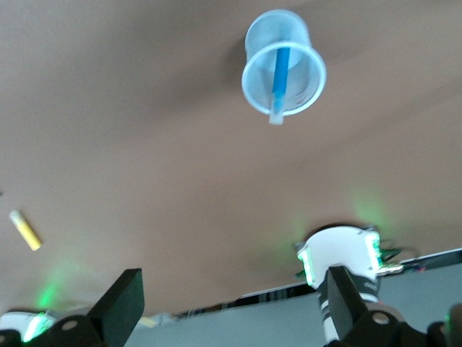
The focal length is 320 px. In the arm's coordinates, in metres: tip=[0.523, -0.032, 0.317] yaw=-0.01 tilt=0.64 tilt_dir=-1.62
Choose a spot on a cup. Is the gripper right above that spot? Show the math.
Cup: at (275, 30)
Where the gripper would land: (249, 62)
Offset right in the image ≈ 0.028 m
Offset up in the image ≈ 0.017 m
Image right, in the arm's axes = (cos(yaw), sin(yaw)) = (cos(-0.01), sin(-0.01)) = (1.000, -0.010)
Image up, in the arm's axes = (-sin(yaw), cos(yaw)) = (0.010, 1.000)
Move = offset right * image right + offset up * image up = 0.028 * (1.000, -0.010) + 0.017 * (0.010, 1.000) = (0.028, 0.017) m
Target = tip + move = (0.523, -0.032) + (0.028, 0.017) = (0.551, -0.015) m
Distance to move = sqrt(0.028^2 + 0.017^2) = 0.033 m
Lined up (within 0.02 m)? 0.033 >= 0.02, so no
